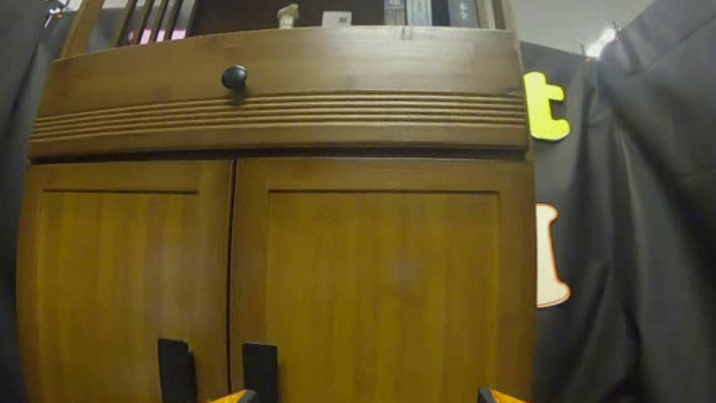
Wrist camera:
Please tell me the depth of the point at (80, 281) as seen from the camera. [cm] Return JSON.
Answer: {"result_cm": 38.8}
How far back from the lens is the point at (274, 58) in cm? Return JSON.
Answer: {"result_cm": 38.9}
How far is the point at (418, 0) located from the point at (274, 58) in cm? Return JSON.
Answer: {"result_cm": 27.7}
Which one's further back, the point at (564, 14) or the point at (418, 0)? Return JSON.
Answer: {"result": "point at (564, 14)"}
